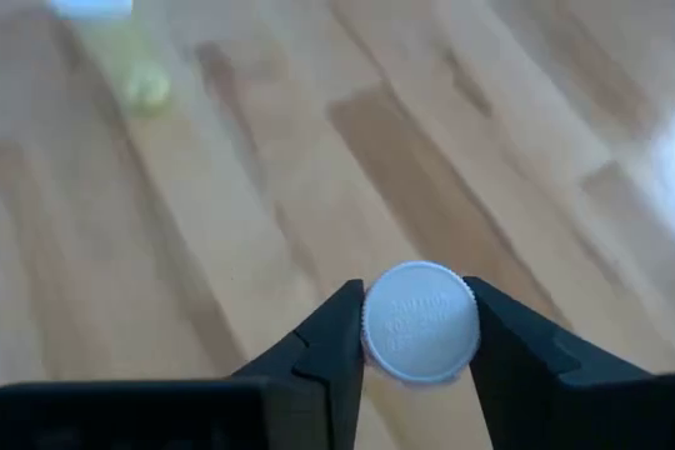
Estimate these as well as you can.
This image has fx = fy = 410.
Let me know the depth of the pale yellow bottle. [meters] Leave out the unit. 0.208
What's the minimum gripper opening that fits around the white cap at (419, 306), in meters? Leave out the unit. 0.025
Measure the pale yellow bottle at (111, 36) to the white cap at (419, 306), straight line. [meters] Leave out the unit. 0.222
